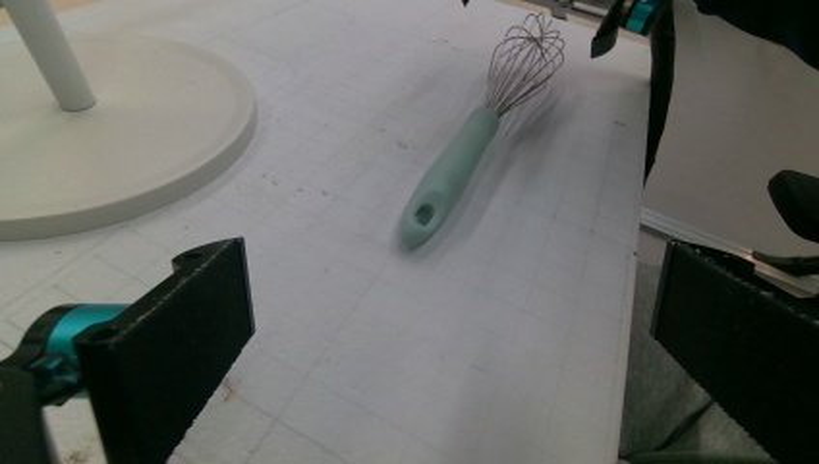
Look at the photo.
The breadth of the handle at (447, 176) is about 24 mm.
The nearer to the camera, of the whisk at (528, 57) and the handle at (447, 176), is the handle.
